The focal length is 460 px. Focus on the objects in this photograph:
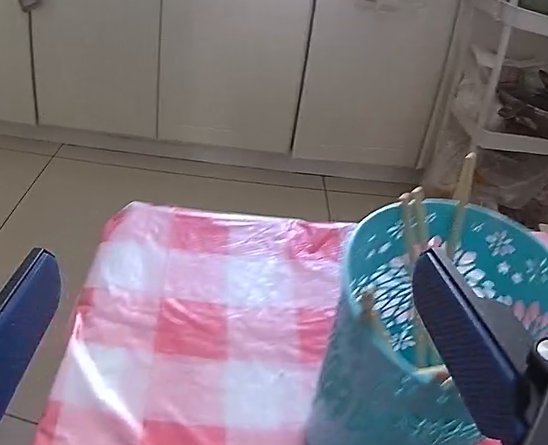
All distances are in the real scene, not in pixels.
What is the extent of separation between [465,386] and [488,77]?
3.205 ft

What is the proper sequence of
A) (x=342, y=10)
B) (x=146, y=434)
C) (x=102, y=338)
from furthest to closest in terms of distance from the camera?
(x=342, y=10) > (x=102, y=338) > (x=146, y=434)

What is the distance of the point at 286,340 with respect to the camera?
0.356m

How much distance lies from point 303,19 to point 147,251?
81.2cm

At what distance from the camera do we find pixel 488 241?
254mm

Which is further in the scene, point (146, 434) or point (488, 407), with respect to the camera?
point (146, 434)

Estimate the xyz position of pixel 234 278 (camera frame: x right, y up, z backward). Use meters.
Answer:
(-0.033, -0.049, -0.397)

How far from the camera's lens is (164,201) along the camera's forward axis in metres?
1.144

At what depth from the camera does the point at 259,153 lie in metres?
1.251

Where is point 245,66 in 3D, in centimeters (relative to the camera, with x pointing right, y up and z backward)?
(-6.8, 38.2, -108.7)

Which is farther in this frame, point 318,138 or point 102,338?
point 318,138

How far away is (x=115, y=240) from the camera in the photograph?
40.0 centimetres

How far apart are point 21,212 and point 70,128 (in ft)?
1.053

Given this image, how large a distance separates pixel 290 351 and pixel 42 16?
3.508 ft

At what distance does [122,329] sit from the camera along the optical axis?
33.1cm

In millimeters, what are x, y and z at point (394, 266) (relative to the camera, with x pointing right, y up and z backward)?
(70, -28, -263)

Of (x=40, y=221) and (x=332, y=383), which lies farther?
(x=40, y=221)

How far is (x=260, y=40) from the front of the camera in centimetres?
104.4

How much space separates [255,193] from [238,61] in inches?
13.81

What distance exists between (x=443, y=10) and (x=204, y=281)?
3.105ft

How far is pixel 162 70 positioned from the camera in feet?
3.590

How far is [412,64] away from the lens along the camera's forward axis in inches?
42.34

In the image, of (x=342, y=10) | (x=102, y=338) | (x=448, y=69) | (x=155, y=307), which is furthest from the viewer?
(x=448, y=69)
